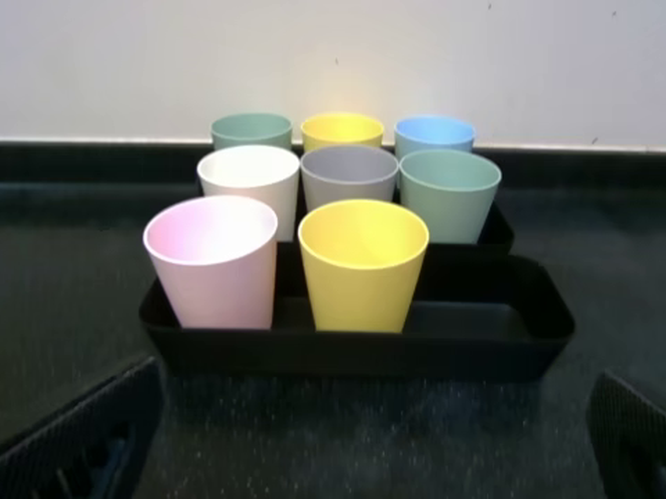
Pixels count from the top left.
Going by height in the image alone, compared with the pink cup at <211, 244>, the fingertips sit lower.
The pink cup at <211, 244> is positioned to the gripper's left.
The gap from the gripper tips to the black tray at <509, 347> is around 18.3 centimeters.
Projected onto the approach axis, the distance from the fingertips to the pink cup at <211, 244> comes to 18.6 centimeters.
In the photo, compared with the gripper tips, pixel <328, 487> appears lower.
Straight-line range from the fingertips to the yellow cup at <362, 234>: 20.1 centimeters.
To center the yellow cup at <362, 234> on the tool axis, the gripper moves 0.5 centimeters to the left and 4.7 centimeters down.
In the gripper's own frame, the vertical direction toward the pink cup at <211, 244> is down.
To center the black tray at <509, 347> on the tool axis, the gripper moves 8.1 centimeters to the right and 8.8 centimeters down.
